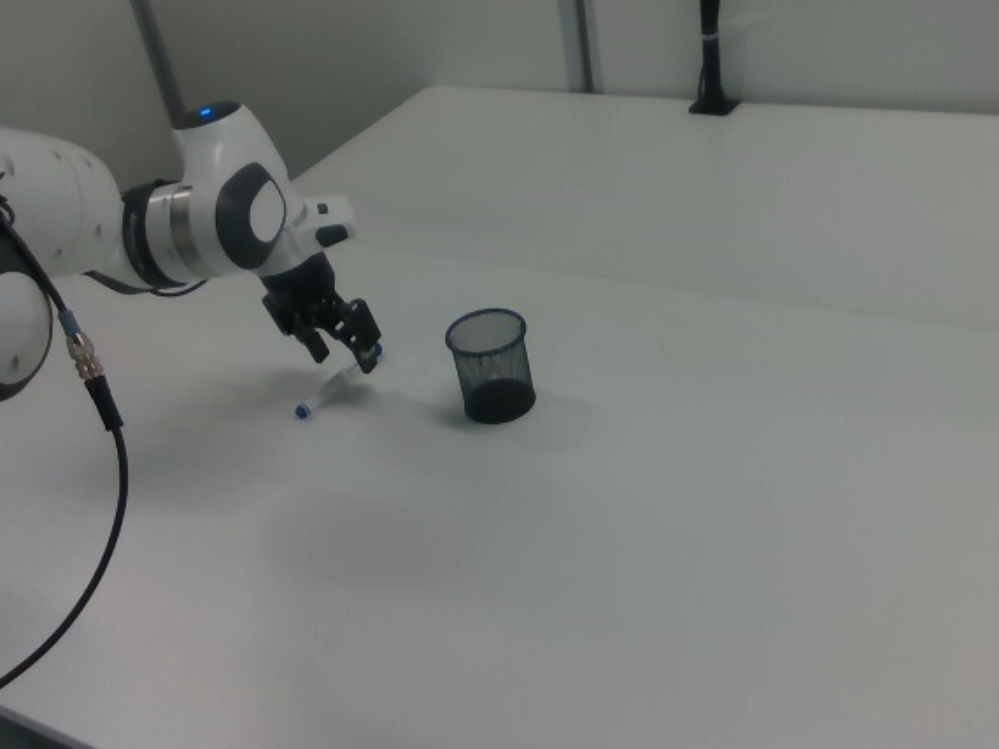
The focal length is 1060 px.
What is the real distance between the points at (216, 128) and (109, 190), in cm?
23.7
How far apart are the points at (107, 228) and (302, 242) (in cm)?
32.8
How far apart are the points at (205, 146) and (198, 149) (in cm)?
0.7
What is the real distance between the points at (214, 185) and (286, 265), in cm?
14.9
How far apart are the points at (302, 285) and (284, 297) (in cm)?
2.6
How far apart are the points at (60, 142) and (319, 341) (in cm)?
52.8
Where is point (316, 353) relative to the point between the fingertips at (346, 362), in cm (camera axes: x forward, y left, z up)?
0.8, 3.8, 1.0
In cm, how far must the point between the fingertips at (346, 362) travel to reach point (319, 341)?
4.3
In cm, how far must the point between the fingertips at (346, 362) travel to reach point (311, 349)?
4.4
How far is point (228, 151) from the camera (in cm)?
102.7
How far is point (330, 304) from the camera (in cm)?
118.6
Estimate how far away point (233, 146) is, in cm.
103.3
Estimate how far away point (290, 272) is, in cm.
115.1
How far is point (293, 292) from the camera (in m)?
1.157
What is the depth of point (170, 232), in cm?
99.6
